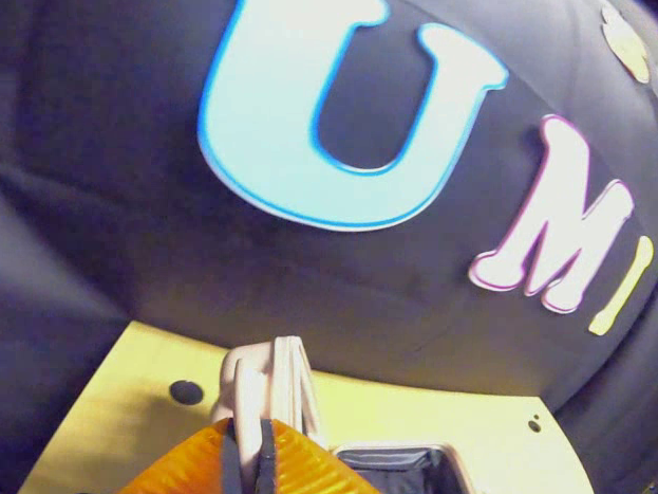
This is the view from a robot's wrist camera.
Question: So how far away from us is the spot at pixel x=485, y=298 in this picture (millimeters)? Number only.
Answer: 486

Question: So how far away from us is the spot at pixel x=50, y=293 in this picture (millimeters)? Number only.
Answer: 393

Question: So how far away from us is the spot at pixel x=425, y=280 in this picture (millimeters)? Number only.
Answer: 448

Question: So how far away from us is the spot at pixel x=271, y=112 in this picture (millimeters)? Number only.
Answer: 290

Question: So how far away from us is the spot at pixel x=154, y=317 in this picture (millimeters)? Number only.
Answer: 492

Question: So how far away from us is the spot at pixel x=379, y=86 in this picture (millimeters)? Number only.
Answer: 294

